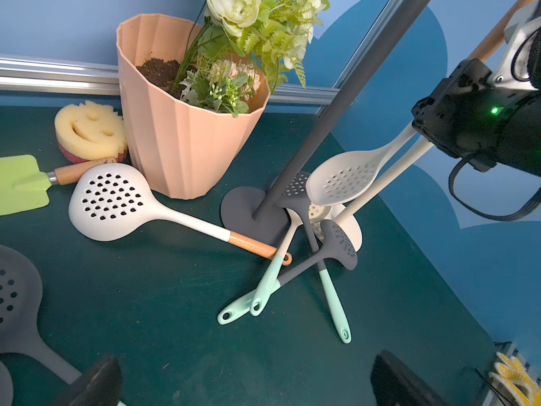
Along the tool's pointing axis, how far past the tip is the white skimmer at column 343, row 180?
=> Around 0.298 meters to go.
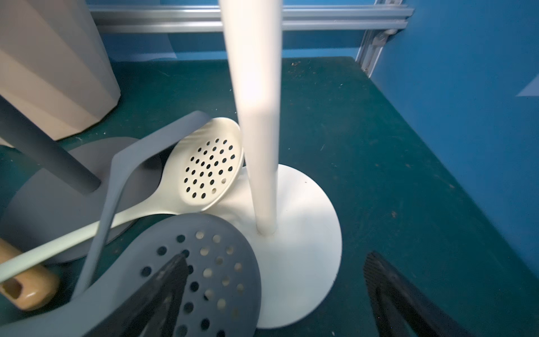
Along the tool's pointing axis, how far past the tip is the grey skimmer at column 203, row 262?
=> Around 0.023 meters to go.
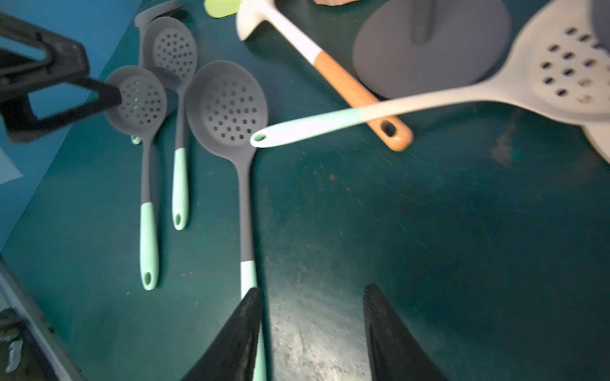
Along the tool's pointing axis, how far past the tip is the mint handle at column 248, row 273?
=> Around 0.083 meters to go.
